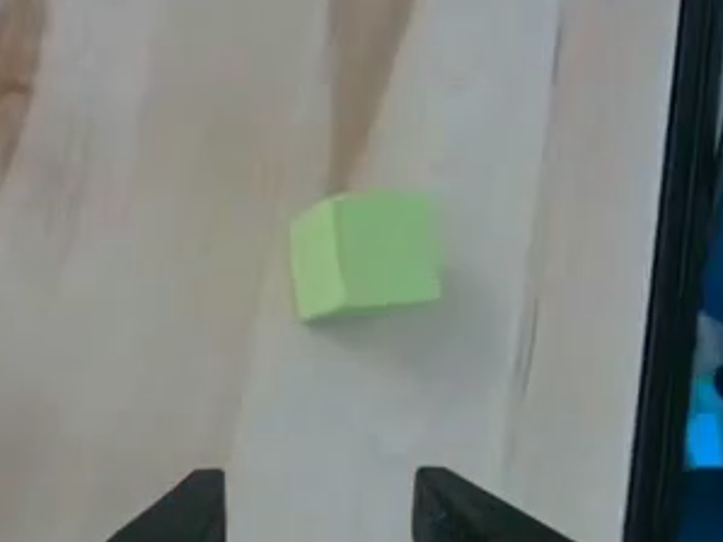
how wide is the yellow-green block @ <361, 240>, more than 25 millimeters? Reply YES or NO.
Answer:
YES
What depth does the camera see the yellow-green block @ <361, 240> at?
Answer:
8.0 inches
